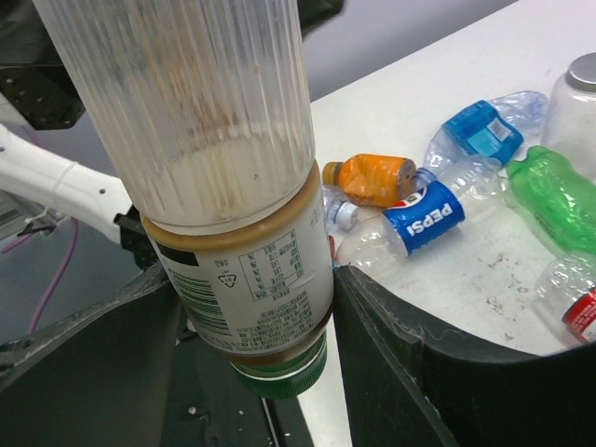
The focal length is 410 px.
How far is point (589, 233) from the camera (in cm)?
38.3
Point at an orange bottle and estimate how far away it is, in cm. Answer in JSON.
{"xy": [370, 180], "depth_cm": 50.8}
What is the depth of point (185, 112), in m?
0.07
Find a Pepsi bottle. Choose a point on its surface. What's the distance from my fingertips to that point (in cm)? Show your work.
Where the fingertips would meet: at (256, 272), depth ≈ 14.9 cm
Pepsi bottle: at (423, 219), depth ≈ 44.3 cm
Ahead = object depth - fingertip depth = 44.3 - 14.9 = 29.4 cm
Right of the fingertips ≈ 17.7 cm
Down from the fingertips ≈ -2.2 cm
Distance = sqrt(ahead^2 + right^2 + down^2) = sqrt(29.4^2 + 17.7^2 + (-2.2)^2) = 34.4 cm
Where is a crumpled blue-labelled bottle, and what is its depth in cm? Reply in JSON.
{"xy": [482, 130], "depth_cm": 51.9}
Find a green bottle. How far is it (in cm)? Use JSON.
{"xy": [571, 206], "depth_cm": 39.5}
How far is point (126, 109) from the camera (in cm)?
7.4
